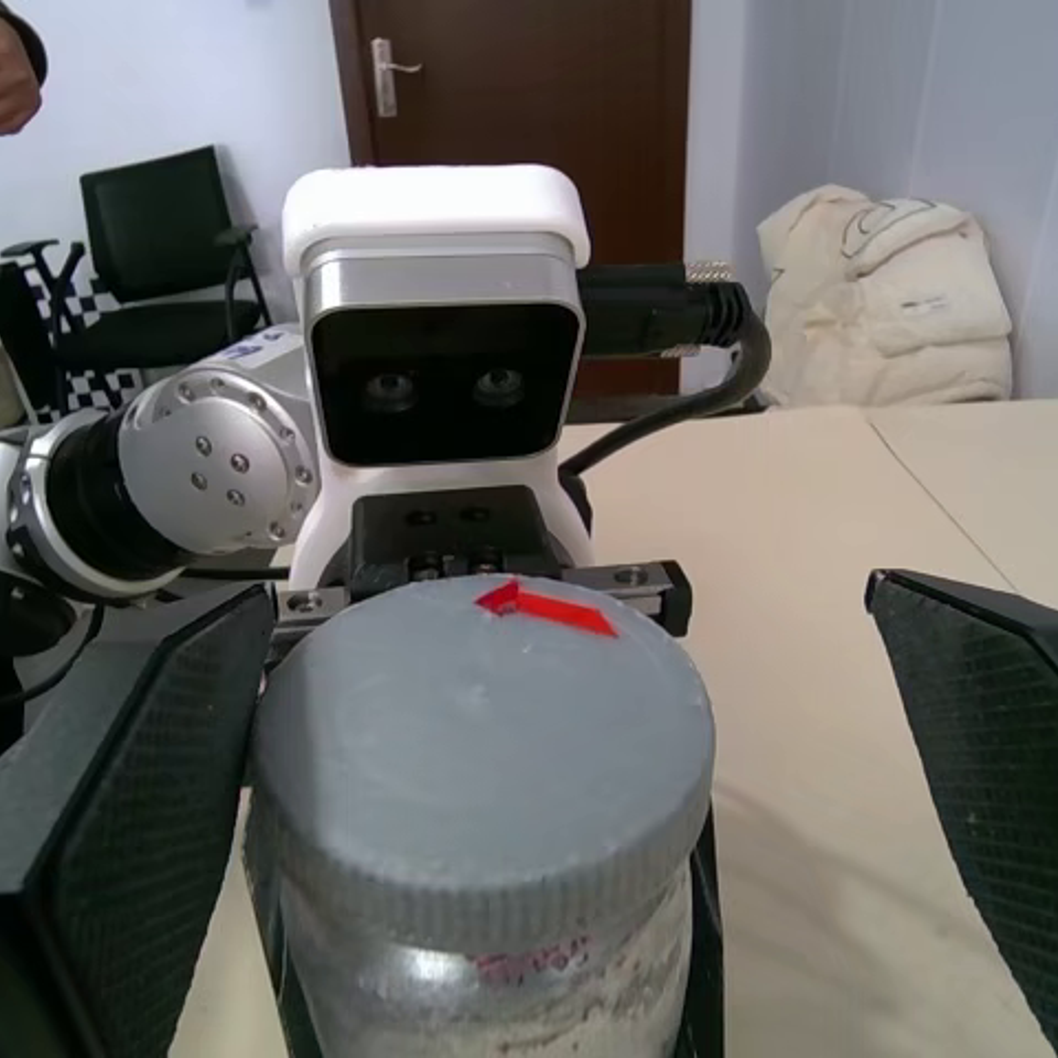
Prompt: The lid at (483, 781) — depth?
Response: In this image, the depth of the lid at (483, 781) is roughly 0.078 m.

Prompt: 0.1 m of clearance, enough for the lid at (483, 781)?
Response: yes

